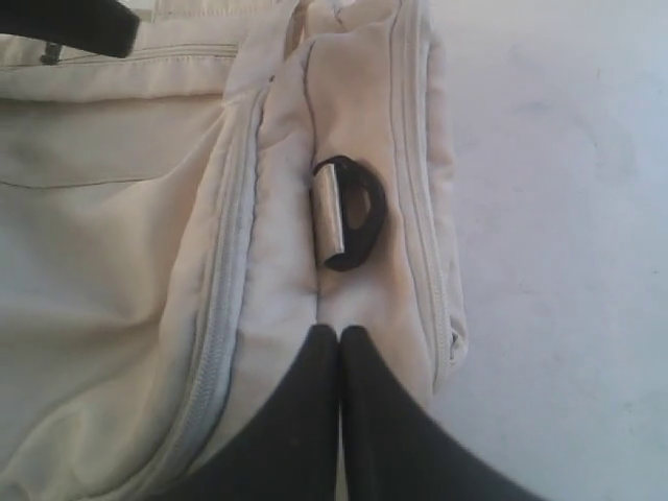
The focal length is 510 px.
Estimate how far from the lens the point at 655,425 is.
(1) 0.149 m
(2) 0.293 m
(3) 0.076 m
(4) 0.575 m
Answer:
(2) 0.293 m
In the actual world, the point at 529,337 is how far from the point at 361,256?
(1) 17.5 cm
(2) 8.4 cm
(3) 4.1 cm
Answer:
(1) 17.5 cm
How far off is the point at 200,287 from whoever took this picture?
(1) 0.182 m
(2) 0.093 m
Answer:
(1) 0.182 m
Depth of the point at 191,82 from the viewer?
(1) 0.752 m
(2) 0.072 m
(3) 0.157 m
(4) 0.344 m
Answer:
(4) 0.344 m
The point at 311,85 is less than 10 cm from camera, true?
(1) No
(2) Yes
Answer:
(1) No
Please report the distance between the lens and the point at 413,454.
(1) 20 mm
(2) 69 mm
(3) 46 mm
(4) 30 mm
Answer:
(2) 69 mm
